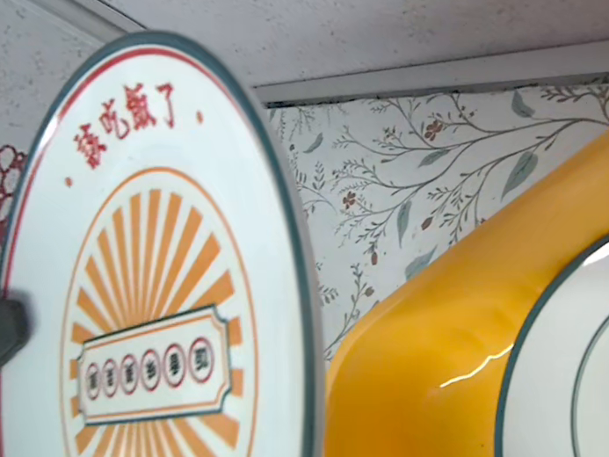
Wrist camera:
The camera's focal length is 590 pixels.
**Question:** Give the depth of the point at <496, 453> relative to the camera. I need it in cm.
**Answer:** 27.2cm

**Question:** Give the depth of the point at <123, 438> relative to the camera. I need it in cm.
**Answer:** 19.0cm

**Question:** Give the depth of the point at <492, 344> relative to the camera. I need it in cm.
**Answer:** 31.0cm

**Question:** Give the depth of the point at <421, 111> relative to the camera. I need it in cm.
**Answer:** 44.3cm

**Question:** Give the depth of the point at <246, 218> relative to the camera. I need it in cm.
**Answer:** 13.9cm

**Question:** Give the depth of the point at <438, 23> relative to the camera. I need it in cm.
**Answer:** 43.3cm

